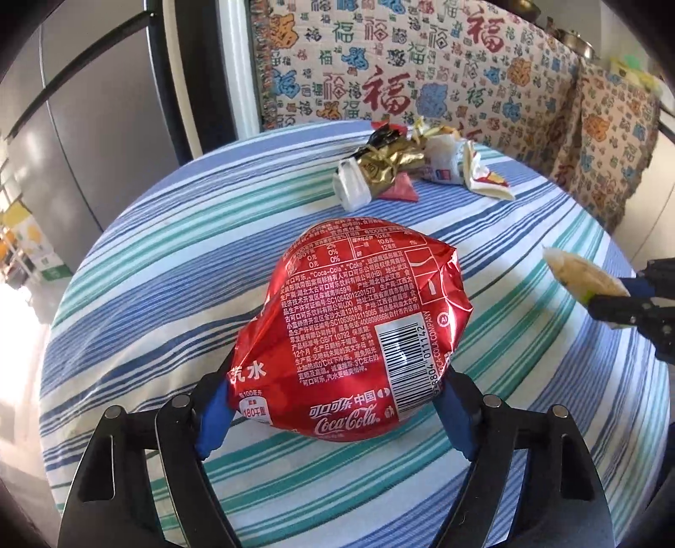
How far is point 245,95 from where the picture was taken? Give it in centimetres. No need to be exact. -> 41 centimetres.
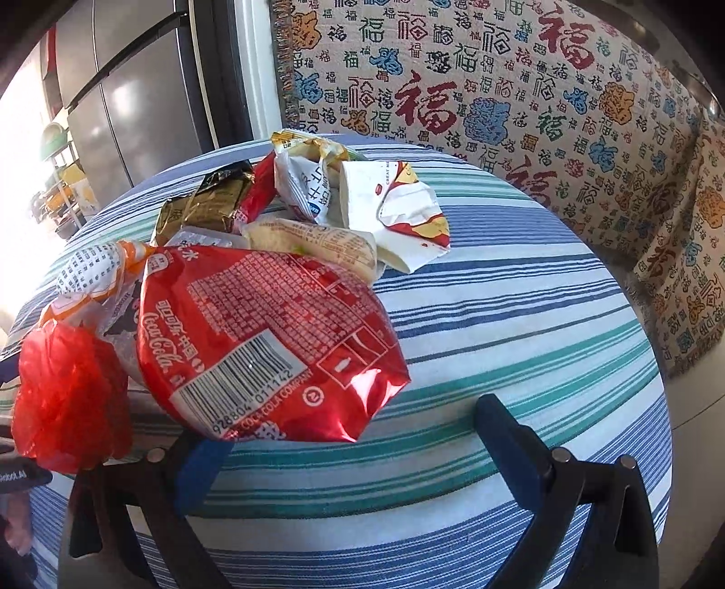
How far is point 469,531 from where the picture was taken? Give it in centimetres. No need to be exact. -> 8 centimetres.
